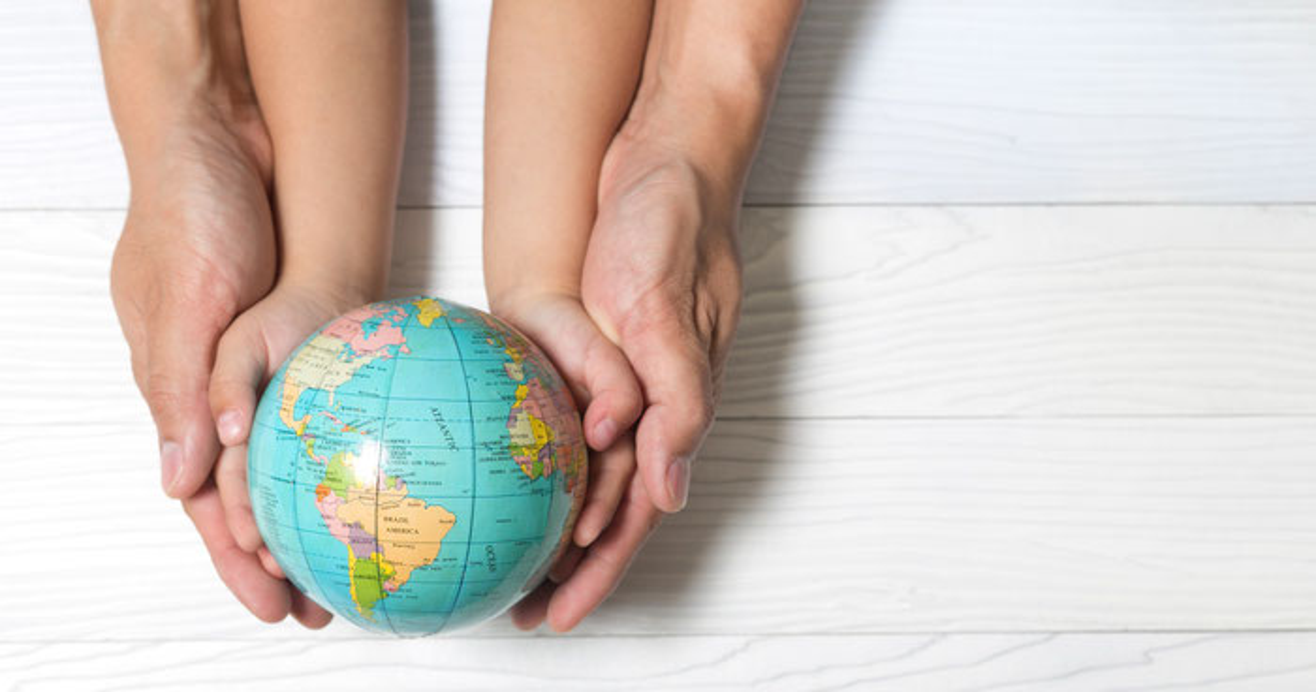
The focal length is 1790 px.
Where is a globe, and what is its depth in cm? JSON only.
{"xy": [416, 465], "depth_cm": 58.6}
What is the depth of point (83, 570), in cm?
74.3
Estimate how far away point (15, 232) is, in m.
0.754
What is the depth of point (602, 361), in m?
0.650
